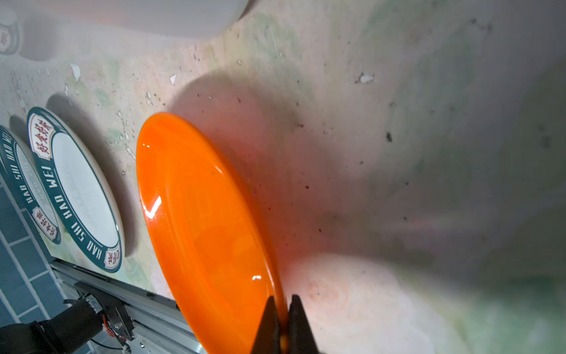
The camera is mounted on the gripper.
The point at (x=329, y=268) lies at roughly 12 cm from the camera.
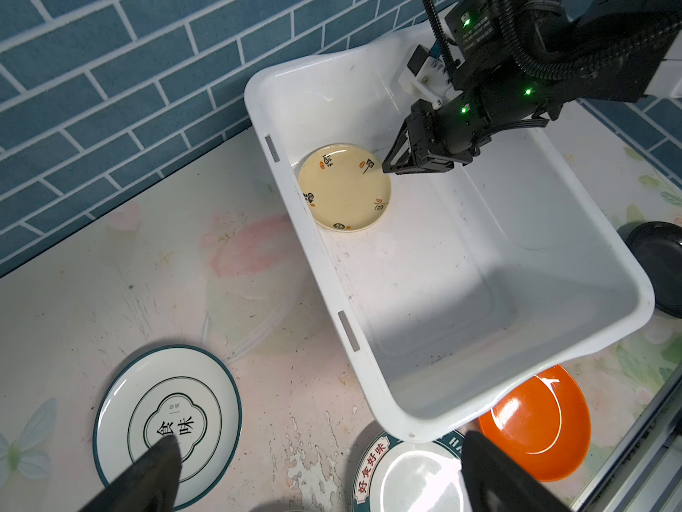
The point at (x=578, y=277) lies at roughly 37 cm from the camera.
